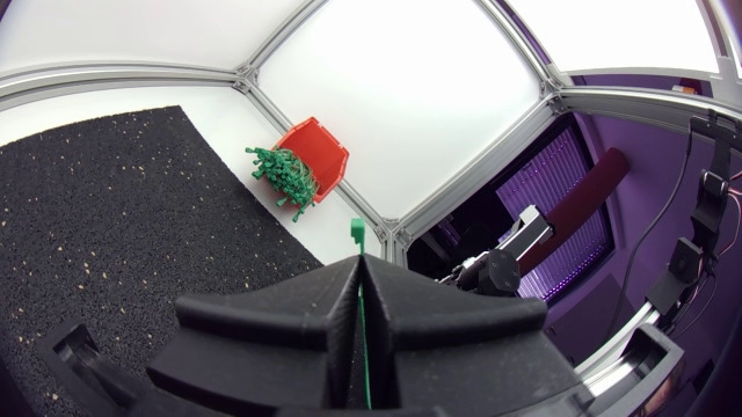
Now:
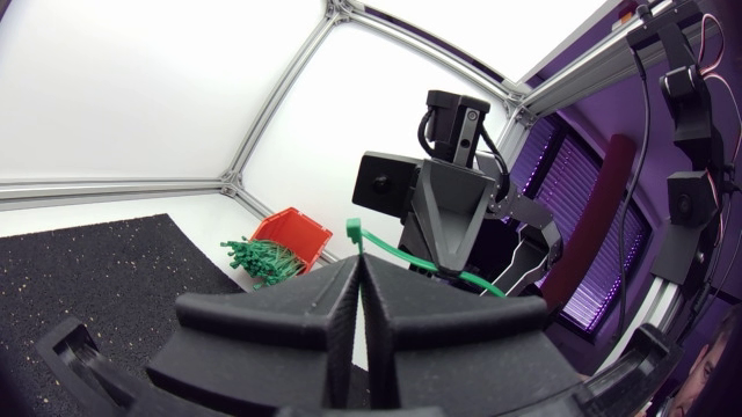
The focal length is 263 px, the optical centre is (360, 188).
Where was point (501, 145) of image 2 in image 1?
[527, 119]
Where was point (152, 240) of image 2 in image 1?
[163, 138]
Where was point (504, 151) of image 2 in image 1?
[528, 126]
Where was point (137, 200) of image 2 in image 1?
[144, 88]
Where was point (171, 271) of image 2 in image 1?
[184, 178]
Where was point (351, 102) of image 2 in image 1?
[398, 27]
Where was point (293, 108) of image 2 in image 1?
[334, 15]
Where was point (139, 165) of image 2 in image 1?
[154, 47]
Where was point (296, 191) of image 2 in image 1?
[315, 100]
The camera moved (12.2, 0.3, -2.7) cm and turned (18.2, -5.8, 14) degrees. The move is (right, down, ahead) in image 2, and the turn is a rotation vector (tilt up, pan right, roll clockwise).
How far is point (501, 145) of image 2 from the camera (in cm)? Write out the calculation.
In image 1: (527, 119)
Lens distortion: too large to triangulate
Depth ≈ 71.3 cm
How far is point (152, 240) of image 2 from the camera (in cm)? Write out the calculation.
In image 1: (163, 138)
Lens distortion: too large to triangulate
Depth ≈ 38.3 cm
